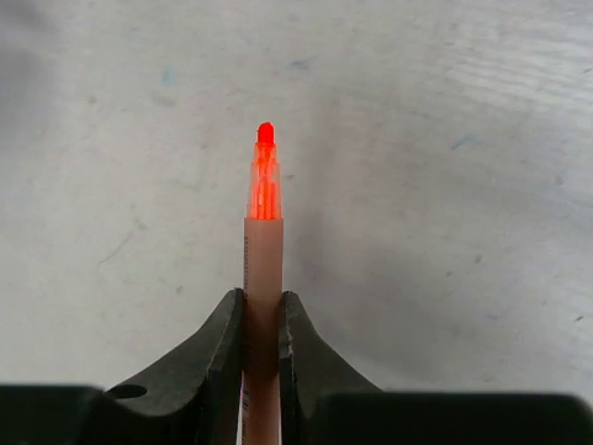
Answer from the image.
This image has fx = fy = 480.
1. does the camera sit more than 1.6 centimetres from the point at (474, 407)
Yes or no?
Yes
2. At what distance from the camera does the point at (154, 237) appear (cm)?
About 20.7 centimetres.
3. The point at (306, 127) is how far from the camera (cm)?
Roughly 17.3 centimetres from the viewpoint.
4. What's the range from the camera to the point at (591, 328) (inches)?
Approximately 5.9 inches.
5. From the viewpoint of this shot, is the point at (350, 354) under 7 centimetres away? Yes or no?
No
